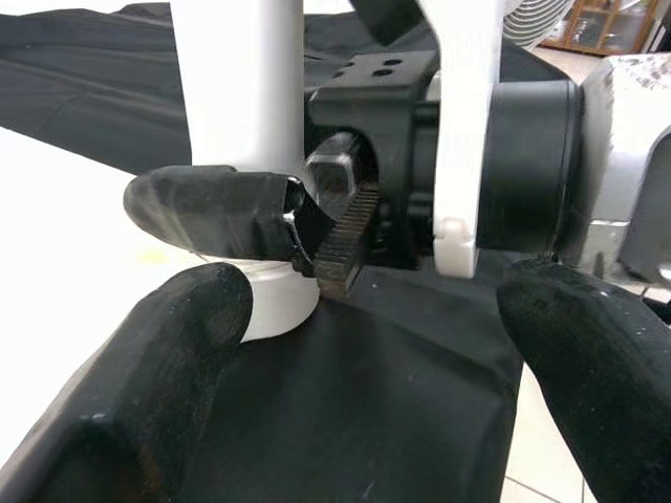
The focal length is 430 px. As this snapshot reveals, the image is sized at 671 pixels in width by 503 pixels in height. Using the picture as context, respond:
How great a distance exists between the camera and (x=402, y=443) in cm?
14.6

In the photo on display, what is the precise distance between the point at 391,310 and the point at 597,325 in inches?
5.05

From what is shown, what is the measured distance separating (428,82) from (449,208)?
3.5 centimetres

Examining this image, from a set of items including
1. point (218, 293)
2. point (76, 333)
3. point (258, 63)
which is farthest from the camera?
point (76, 333)

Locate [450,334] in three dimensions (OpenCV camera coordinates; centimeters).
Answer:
(4.9, 3.7, 18.5)

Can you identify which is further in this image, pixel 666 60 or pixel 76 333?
pixel 76 333

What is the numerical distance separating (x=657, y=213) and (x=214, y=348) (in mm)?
91

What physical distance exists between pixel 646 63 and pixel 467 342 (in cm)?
12.4

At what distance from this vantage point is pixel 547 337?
0.256 ft

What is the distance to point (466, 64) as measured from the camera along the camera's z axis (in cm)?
8.5

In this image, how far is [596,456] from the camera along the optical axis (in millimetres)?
65

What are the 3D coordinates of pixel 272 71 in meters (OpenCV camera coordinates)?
(-0.018, -0.049, 0.116)

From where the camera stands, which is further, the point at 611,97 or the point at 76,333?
the point at 76,333

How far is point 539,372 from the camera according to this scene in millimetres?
82

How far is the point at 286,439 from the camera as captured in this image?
144mm

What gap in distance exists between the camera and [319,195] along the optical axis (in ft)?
0.338

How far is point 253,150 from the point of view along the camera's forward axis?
0.121 m

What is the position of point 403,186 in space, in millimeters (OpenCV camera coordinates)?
(16, -15, 100)

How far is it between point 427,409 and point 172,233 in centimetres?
10.9

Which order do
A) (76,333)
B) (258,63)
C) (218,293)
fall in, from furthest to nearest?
(76,333), (258,63), (218,293)

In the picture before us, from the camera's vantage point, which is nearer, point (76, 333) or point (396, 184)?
point (396, 184)

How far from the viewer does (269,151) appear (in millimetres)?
123

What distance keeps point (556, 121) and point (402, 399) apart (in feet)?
0.363
